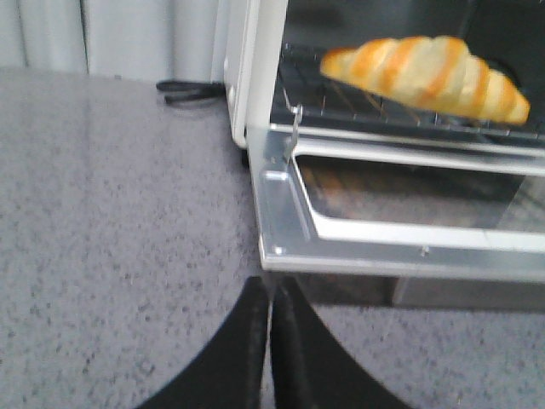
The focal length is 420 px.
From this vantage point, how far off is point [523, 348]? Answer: Roughly 20.9 cm.
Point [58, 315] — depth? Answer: Looks like 19.6 cm.
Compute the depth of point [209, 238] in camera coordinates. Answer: It's 26.2 cm away.
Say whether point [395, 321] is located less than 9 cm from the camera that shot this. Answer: no
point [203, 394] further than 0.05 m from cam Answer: yes
